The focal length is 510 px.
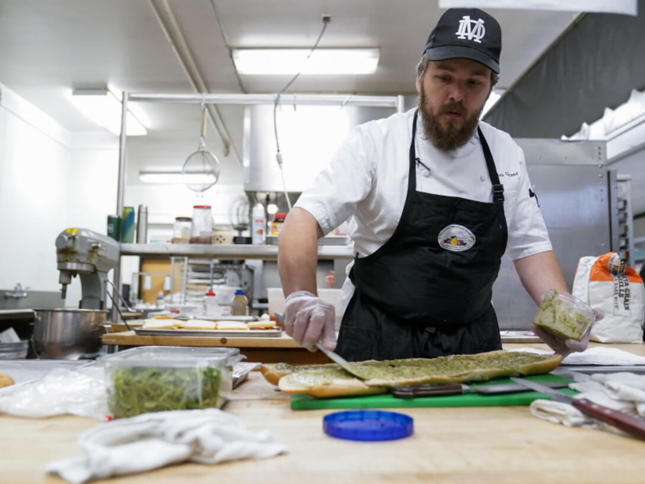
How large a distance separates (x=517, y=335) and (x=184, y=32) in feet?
12.7

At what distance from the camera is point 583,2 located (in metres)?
2.06

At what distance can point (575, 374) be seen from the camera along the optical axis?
129cm

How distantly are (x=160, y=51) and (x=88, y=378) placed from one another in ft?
15.3

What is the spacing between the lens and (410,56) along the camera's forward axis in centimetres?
519

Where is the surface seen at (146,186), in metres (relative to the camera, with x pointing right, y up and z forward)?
(-3.60, 1.13, 10.45)

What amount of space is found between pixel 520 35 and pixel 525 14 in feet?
1.28

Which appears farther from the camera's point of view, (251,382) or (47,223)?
(47,223)

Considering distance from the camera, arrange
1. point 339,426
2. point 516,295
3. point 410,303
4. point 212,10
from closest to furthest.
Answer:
point 339,426 → point 410,303 → point 516,295 → point 212,10

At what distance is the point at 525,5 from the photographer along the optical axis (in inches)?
78.3

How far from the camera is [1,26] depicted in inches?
181

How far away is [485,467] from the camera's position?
0.67 m

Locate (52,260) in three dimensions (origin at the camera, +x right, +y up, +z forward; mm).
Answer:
(-3757, -256, 7091)

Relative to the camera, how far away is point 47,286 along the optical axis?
22.7 feet

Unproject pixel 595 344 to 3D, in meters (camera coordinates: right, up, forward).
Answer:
(1.39, -0.52, 2.63)

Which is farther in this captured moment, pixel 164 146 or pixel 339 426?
pixel 164 146

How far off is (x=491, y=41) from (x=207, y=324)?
1.83 meters

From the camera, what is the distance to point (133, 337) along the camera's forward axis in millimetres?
2381

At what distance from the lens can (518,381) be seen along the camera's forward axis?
111 cm

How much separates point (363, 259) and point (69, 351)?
58.0 inches

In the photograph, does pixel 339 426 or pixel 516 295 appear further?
pixel 516 295

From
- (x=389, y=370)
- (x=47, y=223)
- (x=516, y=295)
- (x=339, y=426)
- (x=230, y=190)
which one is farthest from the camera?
(x=230, y=190)

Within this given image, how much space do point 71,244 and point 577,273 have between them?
8.68 ft
